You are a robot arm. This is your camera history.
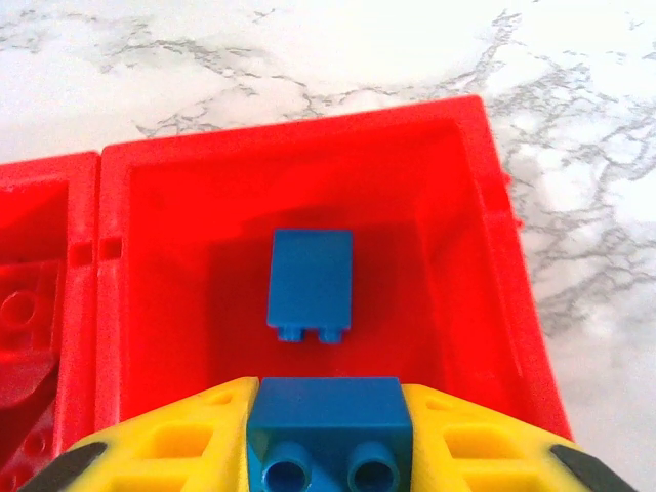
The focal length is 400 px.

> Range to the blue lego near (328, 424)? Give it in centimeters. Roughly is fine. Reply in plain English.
Roughly 7 cm.
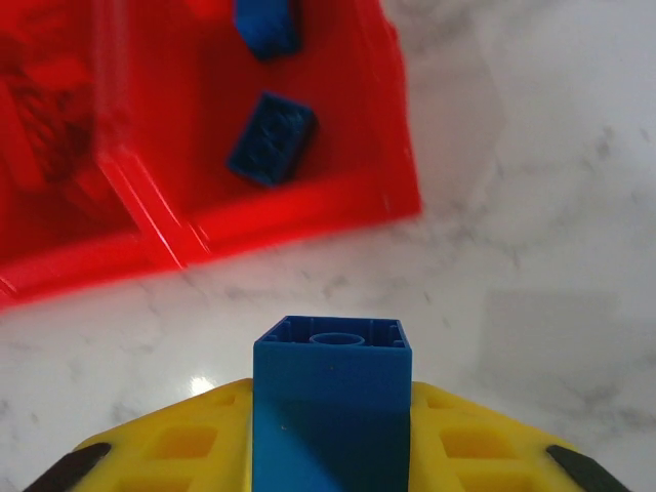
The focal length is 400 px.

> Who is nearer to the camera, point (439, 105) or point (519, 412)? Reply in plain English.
point (519, 412)
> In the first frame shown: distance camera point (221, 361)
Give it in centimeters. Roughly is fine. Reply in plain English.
Approximately 18 cm.
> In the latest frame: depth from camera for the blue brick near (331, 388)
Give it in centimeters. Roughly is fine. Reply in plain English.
I'd say 8 cm.
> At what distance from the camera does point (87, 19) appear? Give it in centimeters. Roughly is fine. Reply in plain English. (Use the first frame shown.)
It's roughly 24 cm from the lens.
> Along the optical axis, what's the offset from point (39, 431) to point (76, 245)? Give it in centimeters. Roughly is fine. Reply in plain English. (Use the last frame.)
Just about -4 cm.
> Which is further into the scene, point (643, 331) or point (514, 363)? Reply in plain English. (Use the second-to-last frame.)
Farther: point (643, 331)
